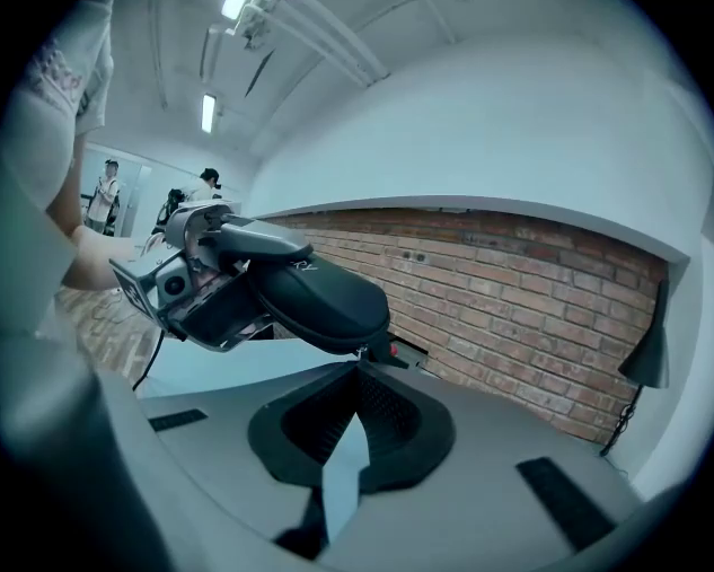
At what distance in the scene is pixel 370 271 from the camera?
92.2cm

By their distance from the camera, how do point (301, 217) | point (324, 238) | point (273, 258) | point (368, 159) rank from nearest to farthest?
point (273, 258) → point (368, 159) → point (324, 238) → point (301, 217)

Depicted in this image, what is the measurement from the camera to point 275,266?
0.13 meters

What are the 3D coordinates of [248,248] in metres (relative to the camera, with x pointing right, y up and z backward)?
(-0.089, 0.030, -0.126)

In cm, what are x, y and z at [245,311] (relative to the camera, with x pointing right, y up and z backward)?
(-10.7, -2.5, -14.8)

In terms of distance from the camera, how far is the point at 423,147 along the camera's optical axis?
25.67 inches

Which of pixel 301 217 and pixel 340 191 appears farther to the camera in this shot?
pixel 301 217

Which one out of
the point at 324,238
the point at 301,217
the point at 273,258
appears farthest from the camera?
the point at 301,217

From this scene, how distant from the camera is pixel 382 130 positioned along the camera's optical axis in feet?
2.78

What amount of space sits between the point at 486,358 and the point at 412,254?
52.9cm

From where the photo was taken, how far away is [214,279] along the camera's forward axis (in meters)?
0.14

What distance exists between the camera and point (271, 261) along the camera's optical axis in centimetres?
13.2

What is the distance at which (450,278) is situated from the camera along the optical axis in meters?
0.64

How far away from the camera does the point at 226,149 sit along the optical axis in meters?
2.26

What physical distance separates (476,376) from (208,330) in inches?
29.36

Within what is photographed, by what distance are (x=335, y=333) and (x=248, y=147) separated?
162.29 inches

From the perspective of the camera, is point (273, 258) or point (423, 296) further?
point (423, 296)

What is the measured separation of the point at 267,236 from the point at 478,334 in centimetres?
69.2

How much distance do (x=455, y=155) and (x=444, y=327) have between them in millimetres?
713

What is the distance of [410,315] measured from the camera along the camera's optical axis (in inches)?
28.81

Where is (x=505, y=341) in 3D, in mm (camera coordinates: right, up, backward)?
(516, -193, -470)

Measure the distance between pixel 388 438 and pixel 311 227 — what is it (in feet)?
5.07

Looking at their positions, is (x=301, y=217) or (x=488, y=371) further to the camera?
(x=301, y=217)
